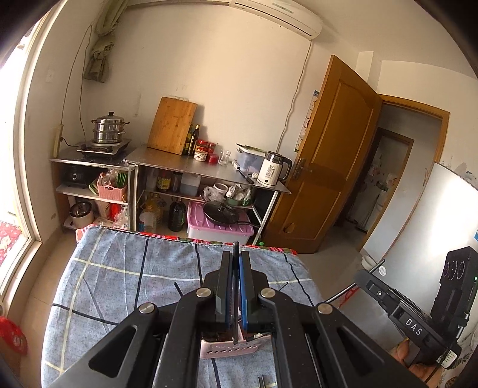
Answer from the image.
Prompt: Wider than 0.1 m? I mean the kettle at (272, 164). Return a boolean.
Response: True

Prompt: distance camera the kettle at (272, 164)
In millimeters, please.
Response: 1240 mm

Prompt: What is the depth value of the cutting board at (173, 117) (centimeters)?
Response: 127.1 cm

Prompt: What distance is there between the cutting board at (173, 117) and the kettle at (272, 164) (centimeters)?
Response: 86.4 cm

